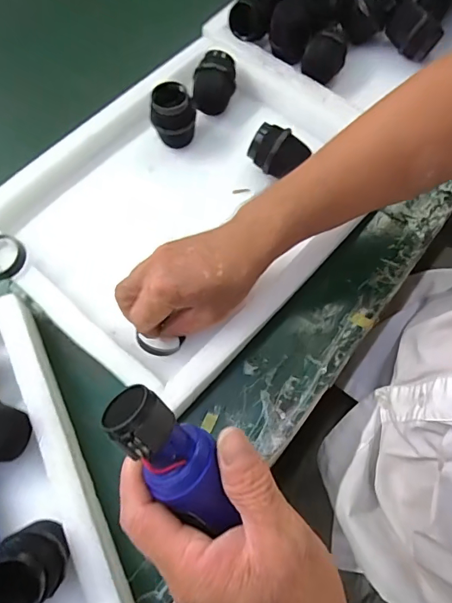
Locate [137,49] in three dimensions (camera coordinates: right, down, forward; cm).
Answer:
(-18.1, -51.6, 89.3)

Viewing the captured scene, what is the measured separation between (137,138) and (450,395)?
0.402 metres

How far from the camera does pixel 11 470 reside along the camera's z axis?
357 mm

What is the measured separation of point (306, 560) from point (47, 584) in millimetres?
186

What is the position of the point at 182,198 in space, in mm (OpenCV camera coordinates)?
(-48, -113, 475)

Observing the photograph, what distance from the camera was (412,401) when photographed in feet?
1.229

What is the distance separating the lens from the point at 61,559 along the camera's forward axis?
29.6 centimetres

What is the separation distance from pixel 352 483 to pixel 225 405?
152 mm

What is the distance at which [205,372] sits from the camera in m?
0.366

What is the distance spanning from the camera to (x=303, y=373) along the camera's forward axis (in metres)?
0.401

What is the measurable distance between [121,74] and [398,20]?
0.614 m

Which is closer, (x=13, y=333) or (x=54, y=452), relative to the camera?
(x=54, y=452)

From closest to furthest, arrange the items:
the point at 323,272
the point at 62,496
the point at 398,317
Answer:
1. the point at 62,496
2. the point at 323,272
3. the point at 398,317

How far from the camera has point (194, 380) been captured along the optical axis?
0.362 meters

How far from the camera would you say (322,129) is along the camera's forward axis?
0.487m

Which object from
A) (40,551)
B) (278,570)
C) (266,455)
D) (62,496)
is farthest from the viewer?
(266,455)

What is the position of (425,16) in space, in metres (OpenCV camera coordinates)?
(0.228, -0.326, 0.493)

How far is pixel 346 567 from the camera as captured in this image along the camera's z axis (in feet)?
1.509

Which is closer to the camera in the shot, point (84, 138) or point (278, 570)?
point (278, 570)

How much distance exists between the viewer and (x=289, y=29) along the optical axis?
49.5cm

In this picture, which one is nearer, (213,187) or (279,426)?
(279,426)

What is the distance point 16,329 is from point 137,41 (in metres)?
0.734

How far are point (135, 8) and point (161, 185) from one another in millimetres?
554
